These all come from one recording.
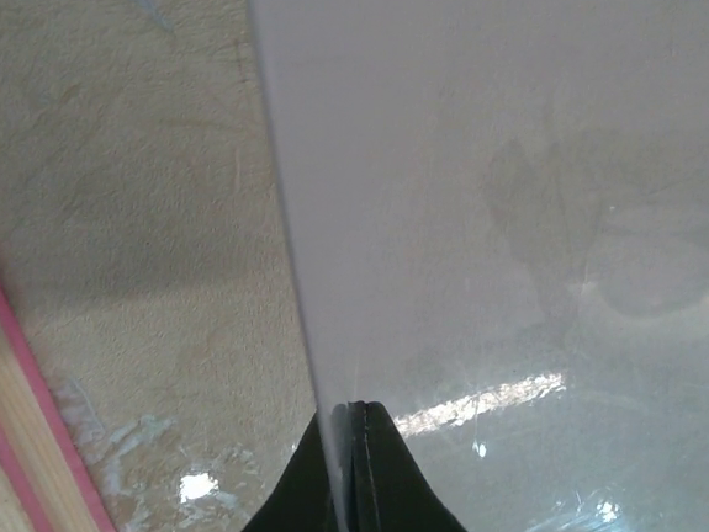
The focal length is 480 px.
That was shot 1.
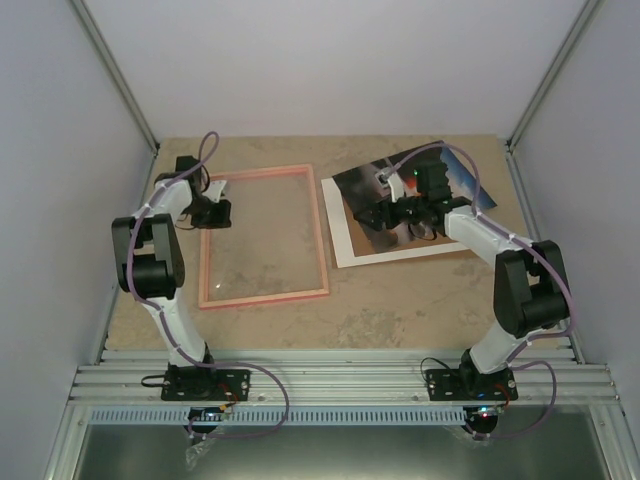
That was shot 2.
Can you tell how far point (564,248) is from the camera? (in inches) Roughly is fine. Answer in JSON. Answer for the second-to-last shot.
{"value_in": 6}

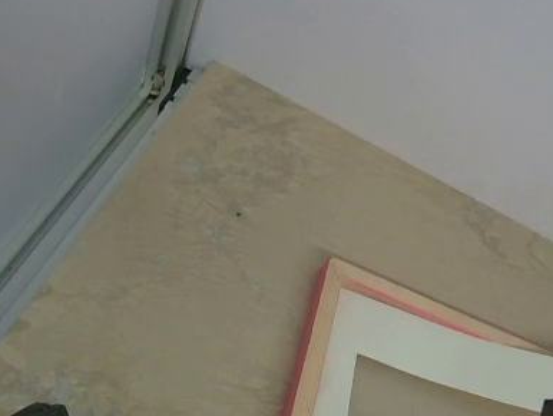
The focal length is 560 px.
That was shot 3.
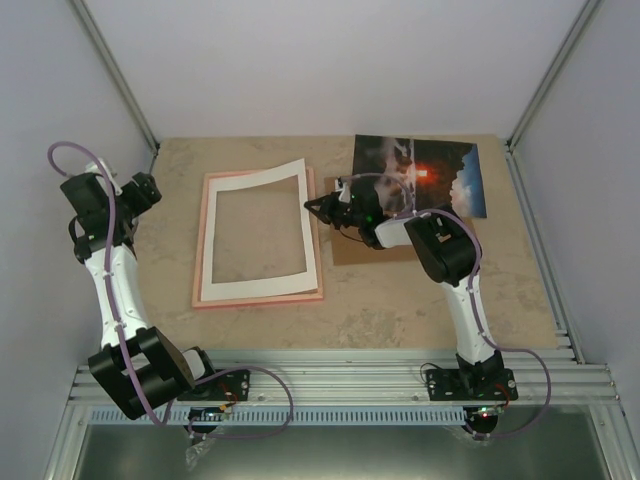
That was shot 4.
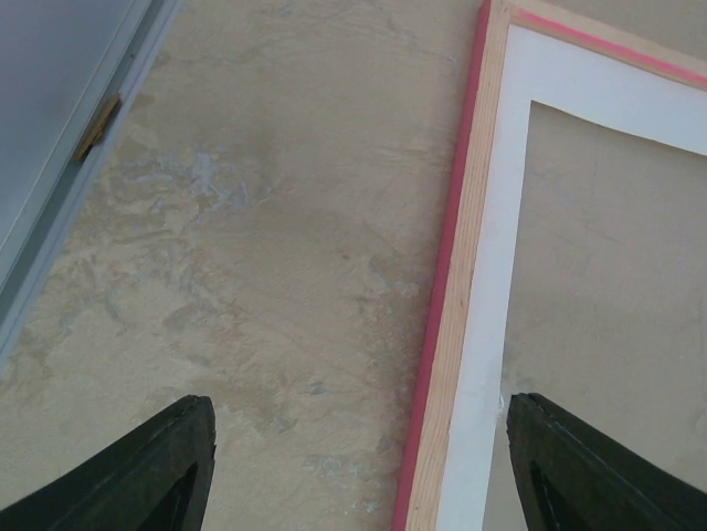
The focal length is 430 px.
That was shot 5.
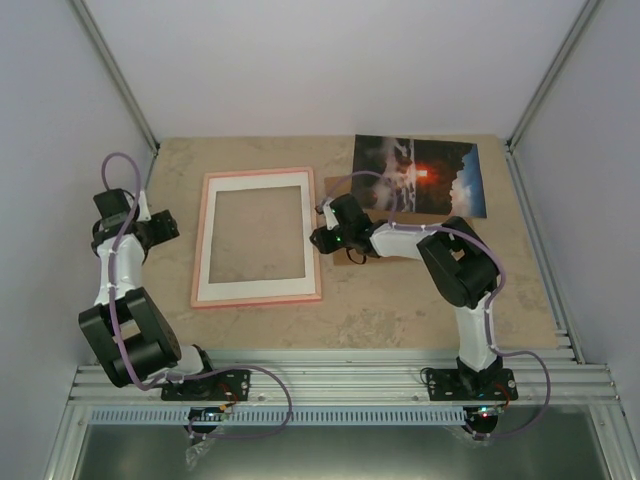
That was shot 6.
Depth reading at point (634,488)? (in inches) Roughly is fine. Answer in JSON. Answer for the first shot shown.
{"value_in": 7}

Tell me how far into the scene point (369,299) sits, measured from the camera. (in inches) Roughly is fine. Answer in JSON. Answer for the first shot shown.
{"value_in": 5}

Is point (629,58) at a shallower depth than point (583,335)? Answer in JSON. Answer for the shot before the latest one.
{"value": false}

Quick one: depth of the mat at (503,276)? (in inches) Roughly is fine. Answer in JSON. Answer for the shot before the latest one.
{"value_in": 10}

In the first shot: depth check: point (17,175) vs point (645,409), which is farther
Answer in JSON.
{"value": "point (645,409)"}

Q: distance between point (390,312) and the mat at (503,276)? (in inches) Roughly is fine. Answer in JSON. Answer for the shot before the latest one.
{"value_in": 3}

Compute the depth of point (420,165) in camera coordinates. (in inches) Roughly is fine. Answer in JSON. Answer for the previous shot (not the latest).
{"value_in": 10}

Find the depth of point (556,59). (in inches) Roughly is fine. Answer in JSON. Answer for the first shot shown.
{"value_in": 6}

